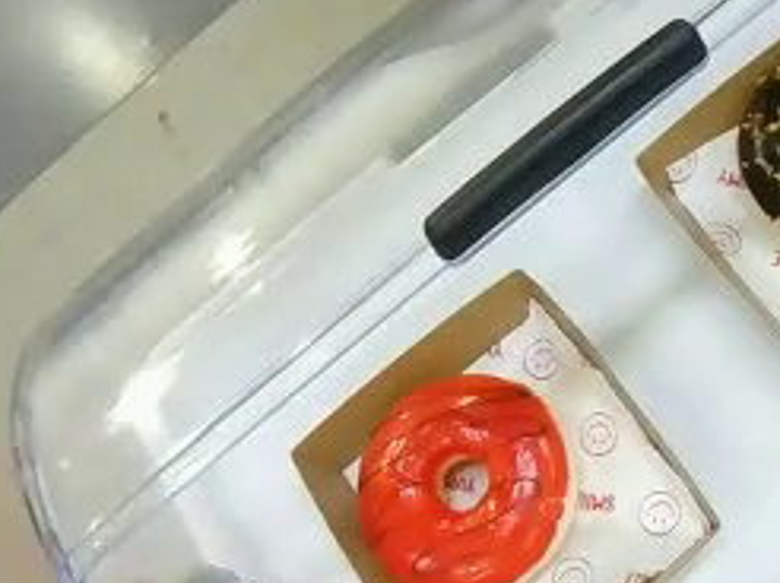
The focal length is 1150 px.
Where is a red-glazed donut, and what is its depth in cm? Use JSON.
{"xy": [442, 549], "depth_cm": 45.1}
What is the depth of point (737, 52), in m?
0.509
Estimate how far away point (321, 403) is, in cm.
51.0
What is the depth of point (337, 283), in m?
0.324
